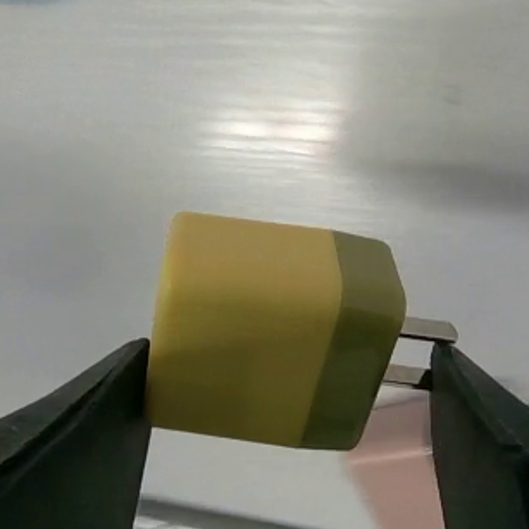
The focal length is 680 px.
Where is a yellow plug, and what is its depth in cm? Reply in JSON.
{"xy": [280, 317], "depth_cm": 12.1}
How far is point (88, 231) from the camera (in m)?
0.25
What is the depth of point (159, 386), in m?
0.13
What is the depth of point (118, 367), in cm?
12.5
